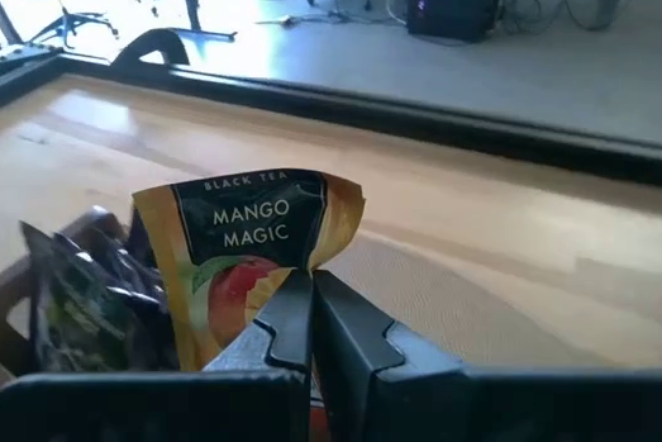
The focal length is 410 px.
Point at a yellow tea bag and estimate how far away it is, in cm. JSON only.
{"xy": [242, 227], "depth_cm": 11.3}
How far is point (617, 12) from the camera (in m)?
2.356
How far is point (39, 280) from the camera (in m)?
0.144
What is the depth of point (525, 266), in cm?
20.8
